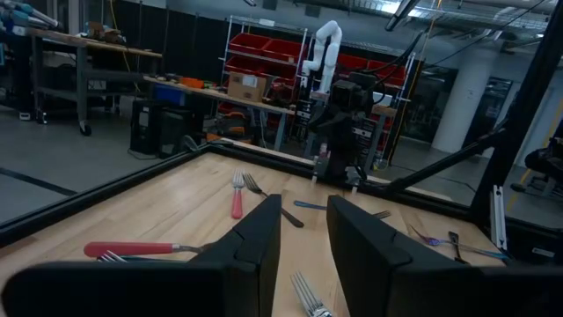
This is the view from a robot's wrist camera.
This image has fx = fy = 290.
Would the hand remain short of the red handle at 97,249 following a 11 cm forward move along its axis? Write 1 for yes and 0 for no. 1
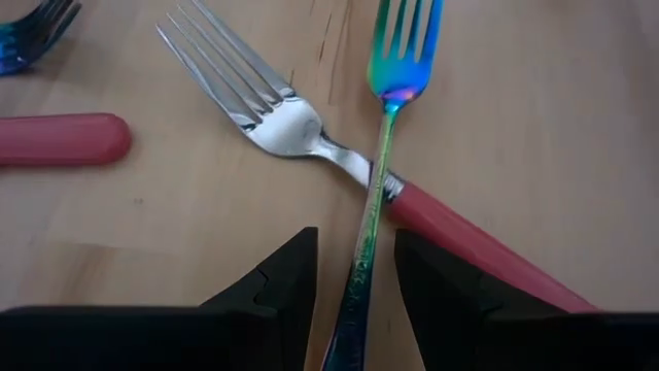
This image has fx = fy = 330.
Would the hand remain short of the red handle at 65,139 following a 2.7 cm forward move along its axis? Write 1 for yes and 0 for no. 0
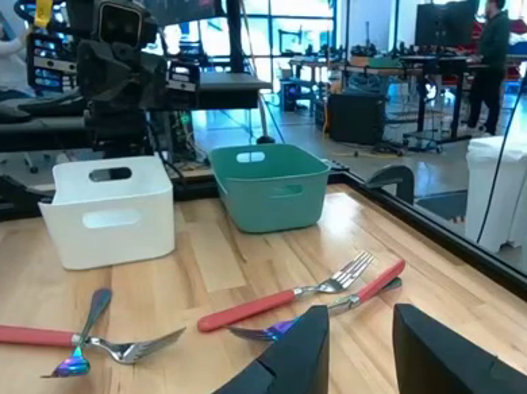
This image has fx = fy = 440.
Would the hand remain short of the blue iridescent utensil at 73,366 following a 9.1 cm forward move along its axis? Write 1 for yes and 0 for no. 1
